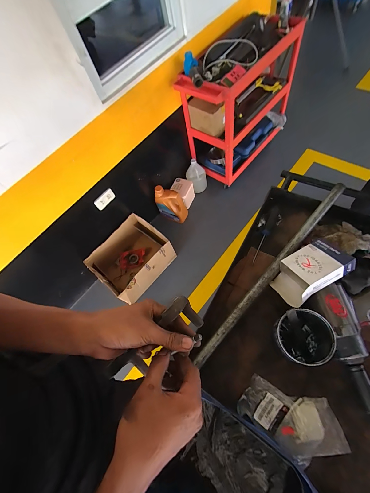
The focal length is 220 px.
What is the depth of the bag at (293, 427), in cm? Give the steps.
Endpoints: (253, 374), (345, 454)
Physical size ≈ 23.8 cm
Size in pixels = sqrt((345 - 253)^2 + (454 - 374)^2) = 122 px
Distance = focal length * physical size / size in pixels = 220 * 23.8 / 122 = 42.9 cm
